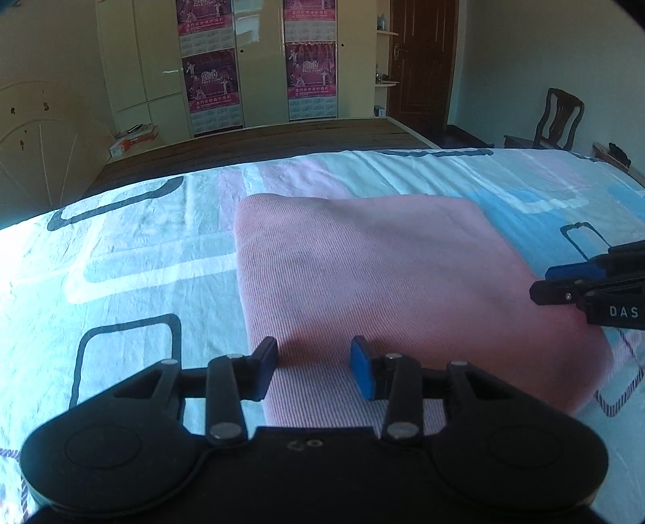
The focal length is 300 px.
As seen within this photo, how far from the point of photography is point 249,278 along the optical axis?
216mm

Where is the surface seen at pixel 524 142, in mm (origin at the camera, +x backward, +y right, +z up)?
(-1955, 1818, 1141)

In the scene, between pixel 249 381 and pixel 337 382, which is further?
pixel 337 382

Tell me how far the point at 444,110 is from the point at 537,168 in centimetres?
320.9

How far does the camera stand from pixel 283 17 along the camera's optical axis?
1597 mm

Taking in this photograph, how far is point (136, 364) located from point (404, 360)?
201 millimetres

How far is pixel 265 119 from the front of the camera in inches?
84.13

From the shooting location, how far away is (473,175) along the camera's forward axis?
40.5cm

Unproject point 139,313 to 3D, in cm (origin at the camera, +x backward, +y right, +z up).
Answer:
(-23.3, -15.6, -3.6)

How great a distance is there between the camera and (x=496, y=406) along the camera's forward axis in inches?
2.43

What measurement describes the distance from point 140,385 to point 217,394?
2.8 cm

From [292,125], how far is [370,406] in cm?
189.6

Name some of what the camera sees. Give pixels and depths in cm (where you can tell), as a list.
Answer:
- dark wooden board (262, 141): 153.3 cm
- brown door (419, 61): 245.4 cm
- chair (560, 117)
- pink knit garment (383, 274): 20.3 cm
- patterned bed sheet (141, 250): 29.2 cm

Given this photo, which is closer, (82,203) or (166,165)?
(82,203)

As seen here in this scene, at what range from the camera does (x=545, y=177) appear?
0.43 metres

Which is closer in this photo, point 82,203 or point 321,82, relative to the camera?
point 82,203

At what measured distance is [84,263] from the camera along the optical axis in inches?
10.93

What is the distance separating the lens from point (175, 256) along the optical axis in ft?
0.93
